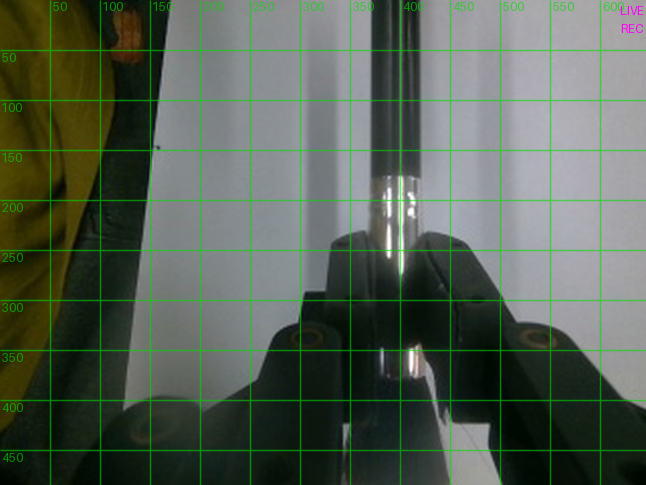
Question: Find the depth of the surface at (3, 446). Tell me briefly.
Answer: Roughly 270 mm.

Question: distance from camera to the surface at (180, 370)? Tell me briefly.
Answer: Estimated at 183 mm.

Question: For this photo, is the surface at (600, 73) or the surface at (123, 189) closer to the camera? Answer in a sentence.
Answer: The surface at (600, 73) is in front.

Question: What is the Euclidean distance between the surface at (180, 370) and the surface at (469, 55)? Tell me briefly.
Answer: Just about 179 mm.

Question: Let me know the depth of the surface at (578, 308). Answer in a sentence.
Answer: I'd estimate 172 mm.

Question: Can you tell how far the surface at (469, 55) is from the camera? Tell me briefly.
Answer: Maybe 184 mm.

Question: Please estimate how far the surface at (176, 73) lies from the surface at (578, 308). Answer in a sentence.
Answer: That's roughly 196 mm.

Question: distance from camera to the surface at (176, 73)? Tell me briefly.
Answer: Estimated at 193 mm.

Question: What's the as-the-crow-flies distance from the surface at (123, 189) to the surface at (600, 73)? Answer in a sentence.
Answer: I'd say 254 mm.

